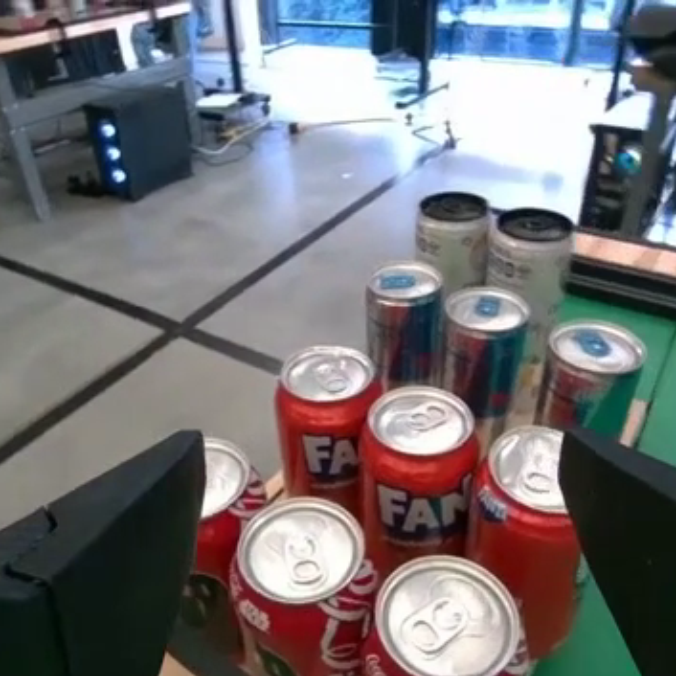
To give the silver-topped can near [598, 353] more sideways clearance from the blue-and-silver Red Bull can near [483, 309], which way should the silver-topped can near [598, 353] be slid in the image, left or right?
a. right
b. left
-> a
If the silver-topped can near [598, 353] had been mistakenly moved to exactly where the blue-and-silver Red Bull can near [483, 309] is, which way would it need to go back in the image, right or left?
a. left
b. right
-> b
